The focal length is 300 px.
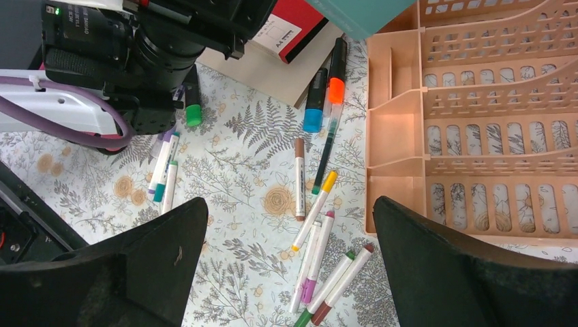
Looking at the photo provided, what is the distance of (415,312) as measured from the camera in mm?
100

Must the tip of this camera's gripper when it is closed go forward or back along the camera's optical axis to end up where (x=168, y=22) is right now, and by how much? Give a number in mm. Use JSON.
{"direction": "forward", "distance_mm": 62}

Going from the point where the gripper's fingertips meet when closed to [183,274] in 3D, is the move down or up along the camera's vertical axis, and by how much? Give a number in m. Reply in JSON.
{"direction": "down", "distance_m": 0.024}

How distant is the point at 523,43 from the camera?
1.197 feet

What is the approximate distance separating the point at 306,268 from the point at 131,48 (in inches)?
12.66

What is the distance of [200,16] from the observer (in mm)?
217

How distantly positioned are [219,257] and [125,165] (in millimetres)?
254

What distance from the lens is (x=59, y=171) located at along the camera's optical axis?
0.573 metres

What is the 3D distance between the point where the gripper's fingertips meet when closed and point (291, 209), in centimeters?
28.3

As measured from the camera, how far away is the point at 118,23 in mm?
249

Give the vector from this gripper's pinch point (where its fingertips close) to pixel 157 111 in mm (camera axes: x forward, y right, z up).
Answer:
(161, -141, 77)

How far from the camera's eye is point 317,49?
0.472 meters

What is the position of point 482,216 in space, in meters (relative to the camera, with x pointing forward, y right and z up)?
(0.361, 0.235, -0.062)

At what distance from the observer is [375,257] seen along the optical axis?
382 mm

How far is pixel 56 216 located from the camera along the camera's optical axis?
54.6 centimetres

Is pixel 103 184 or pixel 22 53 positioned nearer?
pixel 22 53

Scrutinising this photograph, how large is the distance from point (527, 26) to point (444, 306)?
1.330 ft

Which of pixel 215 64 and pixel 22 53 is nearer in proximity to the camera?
pixel 22 53

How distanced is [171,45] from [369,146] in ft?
0.834

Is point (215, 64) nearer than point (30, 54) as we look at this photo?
No

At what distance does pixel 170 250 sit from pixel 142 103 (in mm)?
241

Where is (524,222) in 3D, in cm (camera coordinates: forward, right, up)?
(34.8, 27.8, -6.6)

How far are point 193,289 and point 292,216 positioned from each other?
0.185m

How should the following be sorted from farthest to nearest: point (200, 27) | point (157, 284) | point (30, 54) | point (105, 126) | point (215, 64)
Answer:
point (215, 64) → point (30, 54) → point (105, 126) → point (200, 27) → point (157, 284)

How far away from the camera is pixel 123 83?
27.3cm

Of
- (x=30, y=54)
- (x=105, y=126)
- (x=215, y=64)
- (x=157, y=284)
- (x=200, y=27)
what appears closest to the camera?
(x=157, y=284)

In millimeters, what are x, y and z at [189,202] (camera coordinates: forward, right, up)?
(132, -46, -16)
